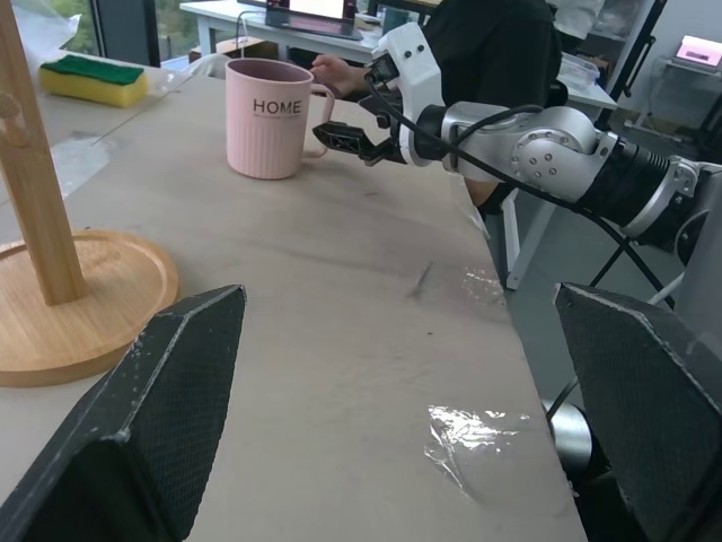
- Compare the depth of the person located at column 485, row 44 and the spot at column 417, row 180; which is closer to the camera?
- It looks like the spot at column 417, row 180 is nearer.
- What's the camera depth reading for the mug located at column 269, row 119, in cm?
- I'd estimate 40.3 cm.
- Estimate the camera's range to the spot at column 271, row 436. Measure in cm.
- Close to 22.1 cm.
- quick q: the spot at column 387, row 341 farther from cam than the spot at column 185, row 510?
- Yes.
- Estimate the camera's range to the spot at column 270, row 128. Measure in cm.
- Its depth is about 40.8 cm.
